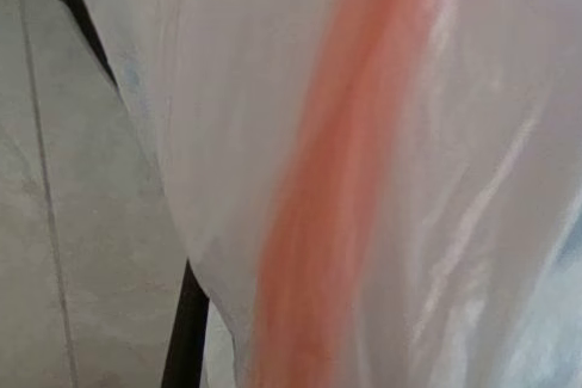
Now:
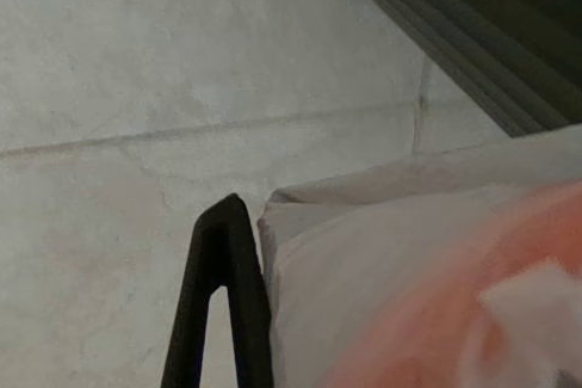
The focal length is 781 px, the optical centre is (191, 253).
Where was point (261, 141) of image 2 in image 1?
out of view
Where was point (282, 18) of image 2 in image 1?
out of view
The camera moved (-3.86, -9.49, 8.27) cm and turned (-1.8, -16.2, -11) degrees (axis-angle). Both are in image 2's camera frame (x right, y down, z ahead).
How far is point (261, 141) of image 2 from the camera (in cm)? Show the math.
In image 1: out of view, so can't triangulate
Depth by eye: about 30.3 cm
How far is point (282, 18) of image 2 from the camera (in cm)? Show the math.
In image 1: out of view, so can't triangulate
Depth by eye: about 27.8 cm
